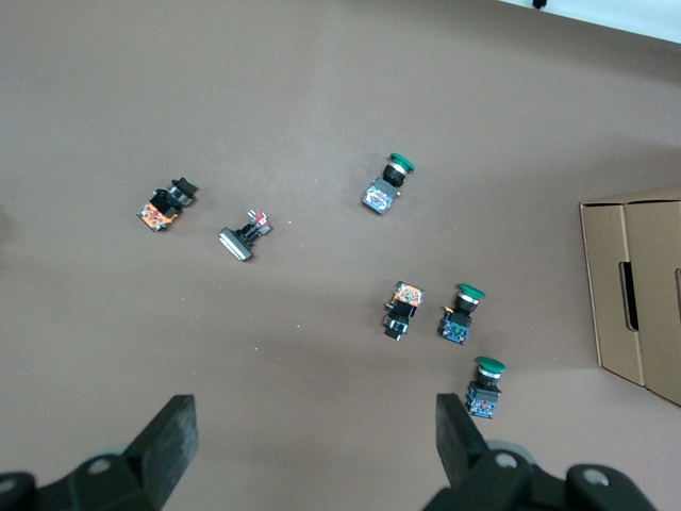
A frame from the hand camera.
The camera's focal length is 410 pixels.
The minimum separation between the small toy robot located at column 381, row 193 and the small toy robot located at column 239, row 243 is 12.8 centimeters.
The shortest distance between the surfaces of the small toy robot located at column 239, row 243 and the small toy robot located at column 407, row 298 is 18.8 centimeters.
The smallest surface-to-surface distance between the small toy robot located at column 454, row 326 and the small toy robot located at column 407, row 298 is 3.9 centimeters.
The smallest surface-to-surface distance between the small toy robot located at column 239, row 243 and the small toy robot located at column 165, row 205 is 5.7 centimeters.
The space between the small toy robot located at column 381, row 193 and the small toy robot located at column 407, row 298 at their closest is 9.6 centimeters.
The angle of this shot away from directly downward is 4°.
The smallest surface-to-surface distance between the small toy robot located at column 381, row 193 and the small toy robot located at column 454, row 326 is 14.8 centimeters.
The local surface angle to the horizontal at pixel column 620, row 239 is 89°.
